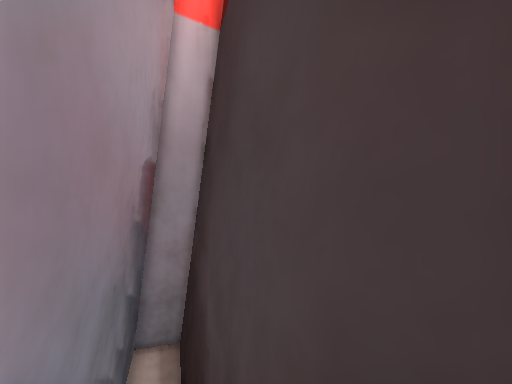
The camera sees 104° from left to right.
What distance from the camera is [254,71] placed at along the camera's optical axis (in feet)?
0.883

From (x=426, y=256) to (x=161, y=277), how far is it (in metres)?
0.800

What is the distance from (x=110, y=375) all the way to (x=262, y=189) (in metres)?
0.456

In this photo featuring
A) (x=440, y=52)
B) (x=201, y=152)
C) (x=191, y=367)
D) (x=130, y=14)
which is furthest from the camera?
(x=201, y=152)

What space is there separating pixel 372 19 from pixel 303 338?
0.174 metres

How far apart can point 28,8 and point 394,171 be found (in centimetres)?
17.5

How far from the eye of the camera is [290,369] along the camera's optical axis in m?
0.126

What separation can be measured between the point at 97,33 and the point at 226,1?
0.664m

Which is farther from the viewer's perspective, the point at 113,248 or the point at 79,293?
the point at 113,248

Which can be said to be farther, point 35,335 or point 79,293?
point 79,293

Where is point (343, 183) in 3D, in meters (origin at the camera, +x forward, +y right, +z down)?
(0.103, 0.045, -0.004)

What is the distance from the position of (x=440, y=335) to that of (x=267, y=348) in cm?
13.1

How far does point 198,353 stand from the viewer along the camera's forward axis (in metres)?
0.405

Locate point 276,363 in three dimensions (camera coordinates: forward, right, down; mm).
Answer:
(142, 14, 121)

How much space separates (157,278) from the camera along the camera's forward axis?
27.65 inches

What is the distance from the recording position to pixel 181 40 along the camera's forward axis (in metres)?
0.662

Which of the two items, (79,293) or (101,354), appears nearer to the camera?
(79,293)

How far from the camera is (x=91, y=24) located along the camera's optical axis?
147 mm

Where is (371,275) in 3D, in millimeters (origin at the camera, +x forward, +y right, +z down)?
(84, 48, 35)

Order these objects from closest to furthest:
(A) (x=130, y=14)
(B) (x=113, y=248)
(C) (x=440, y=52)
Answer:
(C) (x=440, y=52)
(A) (x=130, y=14)
(B) (x=113, y=248)

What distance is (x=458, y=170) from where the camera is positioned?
6.2 cm

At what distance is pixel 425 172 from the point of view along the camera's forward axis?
7.0 cm

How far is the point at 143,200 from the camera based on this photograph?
0.495 metres
